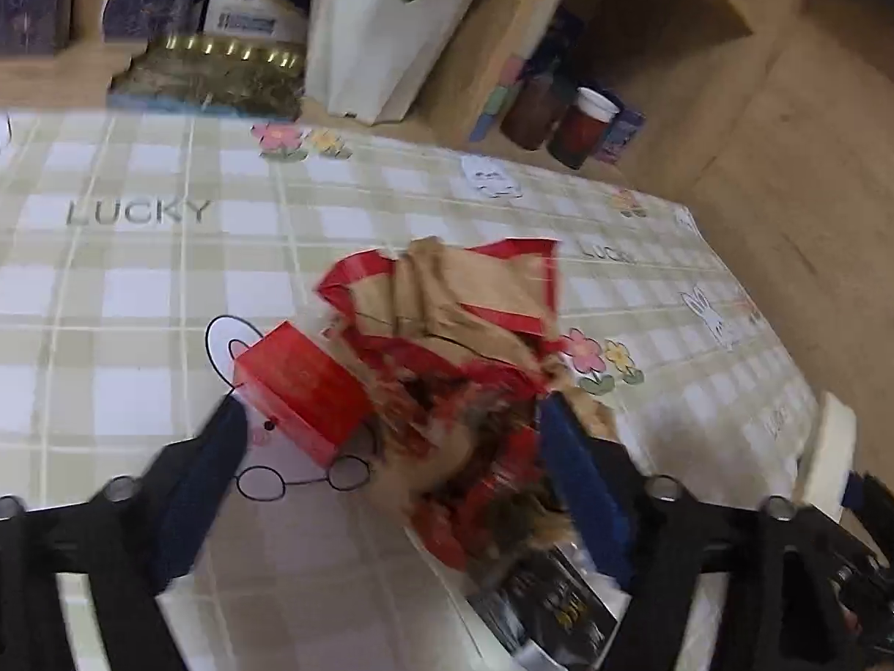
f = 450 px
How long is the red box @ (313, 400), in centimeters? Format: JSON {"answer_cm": 5.5}
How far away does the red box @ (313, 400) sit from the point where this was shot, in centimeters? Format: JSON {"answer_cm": 17.5}
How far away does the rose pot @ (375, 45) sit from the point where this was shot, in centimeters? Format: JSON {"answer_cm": 39.6}
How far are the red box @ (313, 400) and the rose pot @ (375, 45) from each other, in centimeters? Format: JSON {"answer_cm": 35.2}
